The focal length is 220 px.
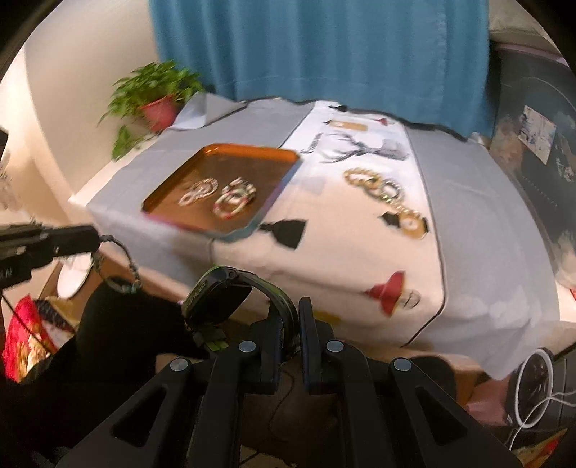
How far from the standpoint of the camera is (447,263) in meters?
0.250

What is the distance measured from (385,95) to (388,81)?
5.2 cm

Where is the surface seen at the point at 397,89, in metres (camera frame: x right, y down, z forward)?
(0.338, -0.477, 0.501)

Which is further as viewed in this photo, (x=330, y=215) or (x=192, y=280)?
(x=192, y=280)

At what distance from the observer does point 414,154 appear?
0.448 m

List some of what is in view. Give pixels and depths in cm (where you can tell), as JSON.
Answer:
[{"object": "dark beaded bracelet", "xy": [119, 266]}, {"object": "black watch", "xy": [220, 295], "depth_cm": 11.7}]

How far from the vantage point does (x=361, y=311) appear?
0.277 metres

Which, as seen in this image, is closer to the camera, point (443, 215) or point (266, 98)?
point (443, 215)

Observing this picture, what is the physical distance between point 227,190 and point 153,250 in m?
0.194

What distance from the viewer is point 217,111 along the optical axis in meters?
0.650

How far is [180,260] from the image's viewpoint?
0.361 meters

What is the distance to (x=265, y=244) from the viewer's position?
29.3 cm

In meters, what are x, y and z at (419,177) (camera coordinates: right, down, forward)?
(0.265, -0.134, 0.379)

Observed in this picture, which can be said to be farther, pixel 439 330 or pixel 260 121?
pixel 260 121

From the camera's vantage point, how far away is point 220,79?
2.177 feet

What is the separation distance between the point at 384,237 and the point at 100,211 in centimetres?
62.9

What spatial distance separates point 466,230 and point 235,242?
37.3 cm

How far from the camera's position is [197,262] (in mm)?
337
